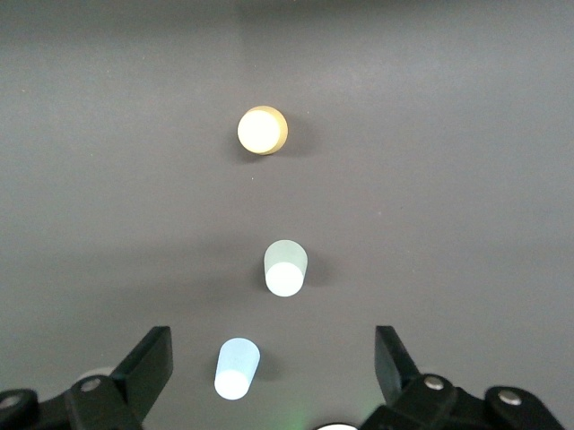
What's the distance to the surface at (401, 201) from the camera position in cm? 58 cm
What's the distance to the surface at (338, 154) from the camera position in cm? 56 cm
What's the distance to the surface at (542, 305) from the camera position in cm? 62 cm
